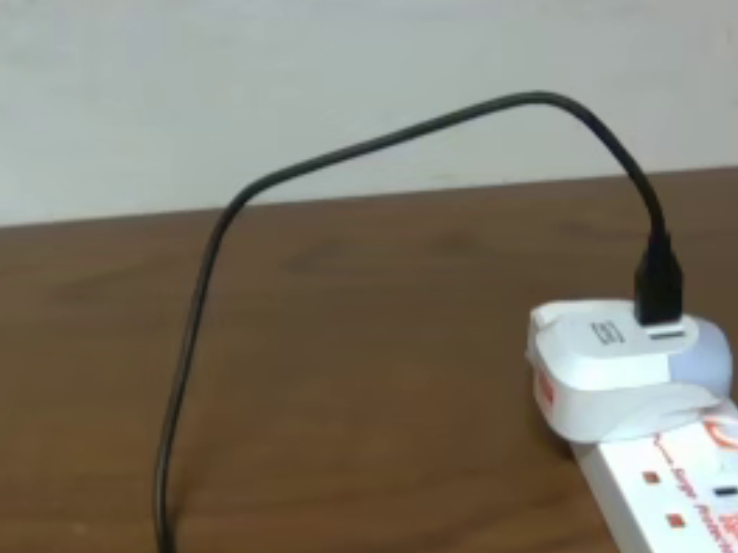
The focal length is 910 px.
The nearer to the camera, of point x=380, y=318 and point x=719, y=391, is point x=719, y=391.
Point x=736, y=15 lies at roughly 606 millimeters from the camera.
The distance between the lens and point x=520, y=40 is 601 millimeters.
The direct distance between point x=172, y=152 and point x=520, y=40 works out to 238 millimeters.
Relative to the camera, point x=172, y=152 sits at a depth of 610 millimeters.
